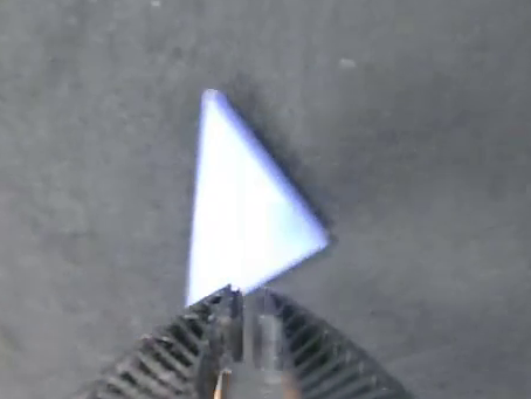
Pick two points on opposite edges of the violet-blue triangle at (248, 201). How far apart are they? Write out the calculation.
Real size ≈ 3.3 cm
Edge pixels: (193, 197), (308, 206)
Size in the image = √((308 - 193)² + (206 - 197)²) = 115 px
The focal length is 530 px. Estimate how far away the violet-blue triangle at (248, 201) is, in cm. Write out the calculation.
Distance = focal length × real size / size in the image = 530 × 3.3 / 115 = 15.2 cm
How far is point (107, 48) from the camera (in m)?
0.14
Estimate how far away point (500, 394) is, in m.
0.17
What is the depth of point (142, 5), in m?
0.13
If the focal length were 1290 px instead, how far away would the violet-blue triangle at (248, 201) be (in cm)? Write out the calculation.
Distance = focal length × real size / size in the image = 1290 × 3.3 / 115 = 37.0 cm
